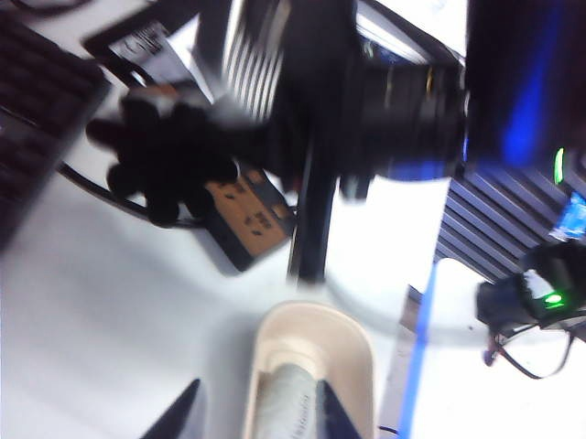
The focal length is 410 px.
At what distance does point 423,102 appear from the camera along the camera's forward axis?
179mm

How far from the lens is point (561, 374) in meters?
0.545

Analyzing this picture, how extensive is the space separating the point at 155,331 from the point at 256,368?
0.089m

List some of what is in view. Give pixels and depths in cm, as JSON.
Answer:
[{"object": "tray", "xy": [315, 352], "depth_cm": 38.9}]

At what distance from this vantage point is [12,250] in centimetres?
30.9

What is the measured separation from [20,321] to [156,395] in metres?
0.109

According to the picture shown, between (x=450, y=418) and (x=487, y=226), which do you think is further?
(x=487, y=226)

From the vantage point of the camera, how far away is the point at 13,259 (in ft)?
1.006

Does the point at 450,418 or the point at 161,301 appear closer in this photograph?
the point at 161,301

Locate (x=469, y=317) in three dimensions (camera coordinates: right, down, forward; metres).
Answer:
(0.205, 0.119, 0.509)

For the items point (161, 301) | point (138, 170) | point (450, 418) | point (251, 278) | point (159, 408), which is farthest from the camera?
point (450, 418)

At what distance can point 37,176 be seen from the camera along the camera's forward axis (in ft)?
1.009

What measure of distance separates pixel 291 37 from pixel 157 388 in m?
0.278

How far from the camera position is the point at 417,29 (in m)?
0.541

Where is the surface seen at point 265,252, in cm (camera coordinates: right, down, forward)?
(-3.1, 2.9, 37.2)

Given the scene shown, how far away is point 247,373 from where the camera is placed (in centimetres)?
35.5

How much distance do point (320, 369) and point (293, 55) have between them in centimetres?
30.9

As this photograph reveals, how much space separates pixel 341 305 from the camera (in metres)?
0.430
